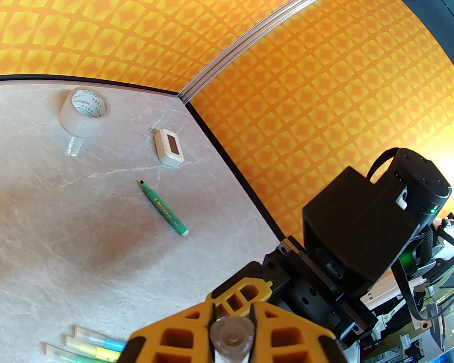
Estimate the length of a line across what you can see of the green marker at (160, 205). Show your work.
True size ≈ 12.2 cm
Edge pixels: (140, 182), (186, 235)
Size in pixels = √((186 - 140)² + (235 - 182)²) = 70 px
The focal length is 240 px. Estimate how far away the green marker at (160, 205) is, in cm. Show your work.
Distance = focal length × true size / size in pixels = 240 × 12.2 / 70 = 41.8 cm
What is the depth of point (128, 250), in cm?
31.0
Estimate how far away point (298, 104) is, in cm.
68.0
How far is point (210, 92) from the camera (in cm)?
78.2
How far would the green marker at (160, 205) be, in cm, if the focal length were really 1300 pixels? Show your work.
Distance = focal length × true size / size in pixels = 1300 × 12.2 / 70 = 226.6 cm
